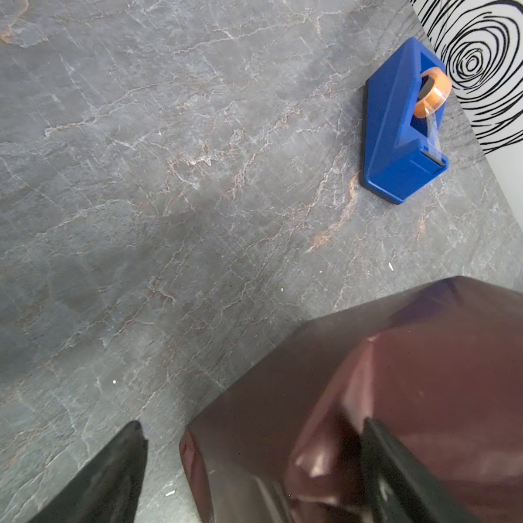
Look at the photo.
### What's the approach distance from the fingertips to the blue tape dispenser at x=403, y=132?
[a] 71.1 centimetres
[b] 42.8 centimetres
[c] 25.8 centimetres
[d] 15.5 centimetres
c

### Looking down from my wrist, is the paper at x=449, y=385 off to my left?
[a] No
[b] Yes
a

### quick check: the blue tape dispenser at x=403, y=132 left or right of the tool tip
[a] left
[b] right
b

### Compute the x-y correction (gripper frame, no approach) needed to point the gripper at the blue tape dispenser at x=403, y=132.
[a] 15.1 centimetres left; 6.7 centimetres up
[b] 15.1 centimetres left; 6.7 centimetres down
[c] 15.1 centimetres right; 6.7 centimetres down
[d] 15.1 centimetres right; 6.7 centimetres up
d

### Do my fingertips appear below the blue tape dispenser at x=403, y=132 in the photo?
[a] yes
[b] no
a

